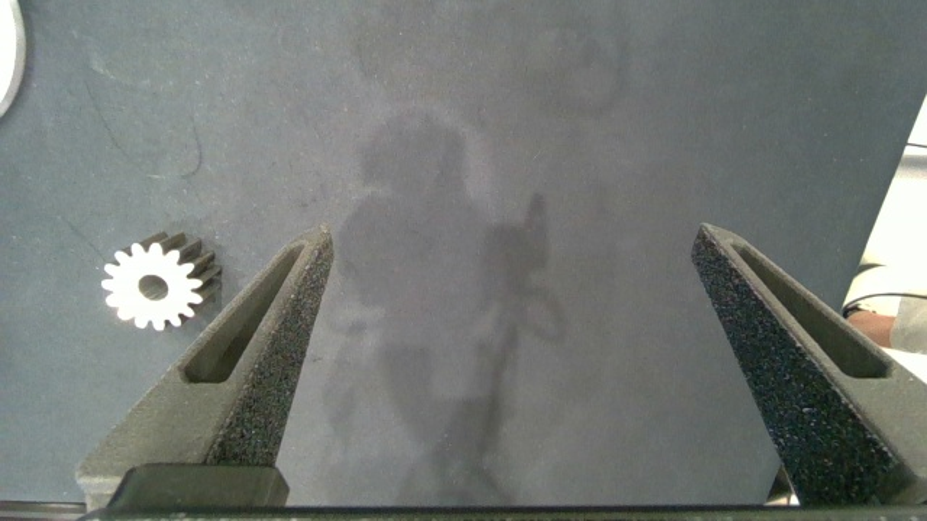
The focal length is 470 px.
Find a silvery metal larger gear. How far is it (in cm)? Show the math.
Position in the image: (162, 282)
Edges: (142, 242), (181, 321)
Size in the image = sqrt((181 - 142)^2 + (321 - 242)^2) = 88 px
True size ≈ 4.8 cm
Depth = focal length * true size / size in the image = 470 * 4.8 / 88 = 25.6 cm
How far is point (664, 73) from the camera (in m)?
0.291
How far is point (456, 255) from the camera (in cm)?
30.5
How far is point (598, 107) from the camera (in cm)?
29.2
